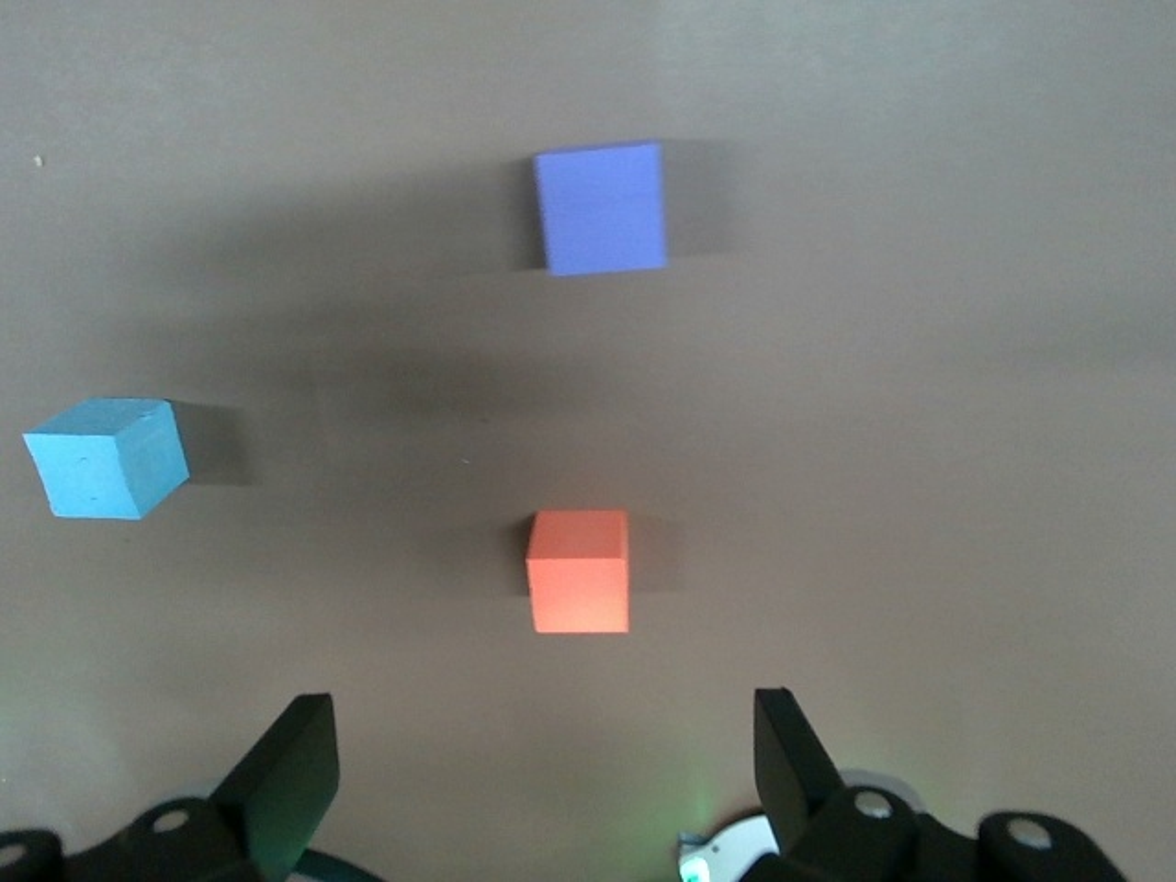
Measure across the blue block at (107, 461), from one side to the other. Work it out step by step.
Physical size ≈ 8.2 cm
Edges: (107, 399), (107, 519)
Size in pixels = 519 − 399 = 120 px
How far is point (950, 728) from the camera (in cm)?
57.2
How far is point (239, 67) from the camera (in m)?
0.39
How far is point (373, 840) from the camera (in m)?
0.69
